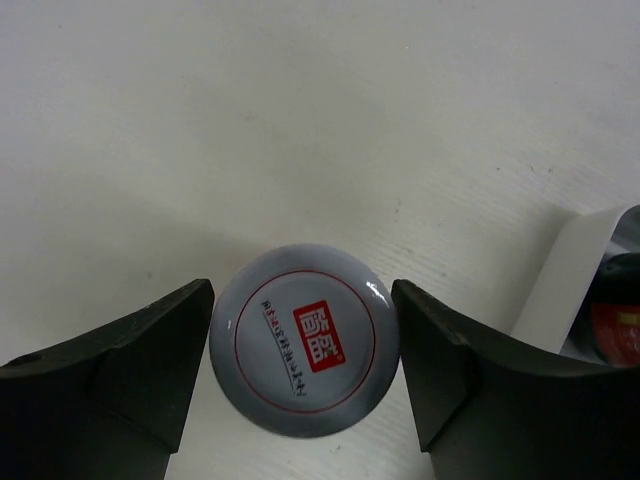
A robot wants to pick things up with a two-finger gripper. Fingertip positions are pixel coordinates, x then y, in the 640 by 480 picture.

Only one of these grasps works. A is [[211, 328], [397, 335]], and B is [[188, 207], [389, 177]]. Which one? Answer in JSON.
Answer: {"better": "A", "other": "misses"}

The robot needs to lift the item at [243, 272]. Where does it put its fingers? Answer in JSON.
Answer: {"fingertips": [[196, 340], [406, 319]]}

